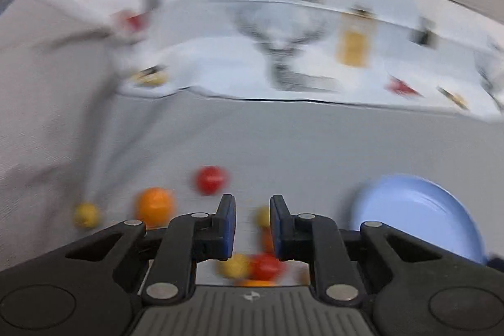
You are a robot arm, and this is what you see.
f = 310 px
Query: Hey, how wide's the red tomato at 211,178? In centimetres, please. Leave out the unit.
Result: 3.5
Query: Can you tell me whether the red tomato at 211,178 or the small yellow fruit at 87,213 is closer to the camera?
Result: small yellow fruit
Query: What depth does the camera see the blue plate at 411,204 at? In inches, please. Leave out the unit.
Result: 14.5
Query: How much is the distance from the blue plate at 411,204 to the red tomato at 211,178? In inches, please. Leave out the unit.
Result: 10.6
